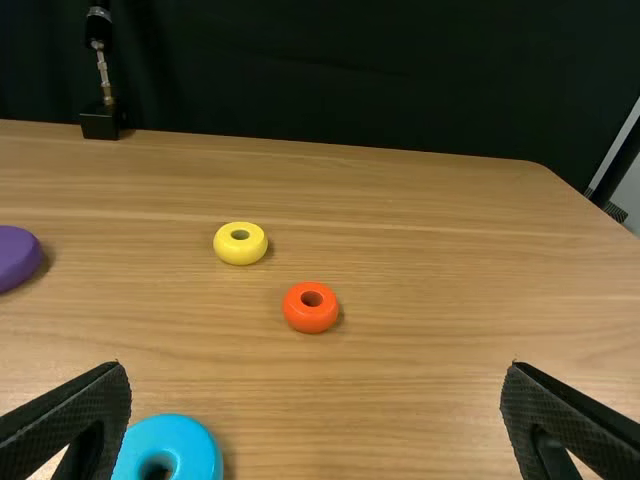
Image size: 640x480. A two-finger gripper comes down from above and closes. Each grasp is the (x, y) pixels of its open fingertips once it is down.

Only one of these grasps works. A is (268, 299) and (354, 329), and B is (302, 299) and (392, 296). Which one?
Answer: A

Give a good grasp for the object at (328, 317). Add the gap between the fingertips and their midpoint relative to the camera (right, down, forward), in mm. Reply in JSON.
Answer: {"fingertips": [[269, 307], [350, 320]], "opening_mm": 64, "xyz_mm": [-3, 57, 306]}

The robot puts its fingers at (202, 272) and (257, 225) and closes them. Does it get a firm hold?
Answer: Yes

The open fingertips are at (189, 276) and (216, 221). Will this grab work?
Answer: No

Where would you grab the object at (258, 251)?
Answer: [[202, 249], [278, 249]]

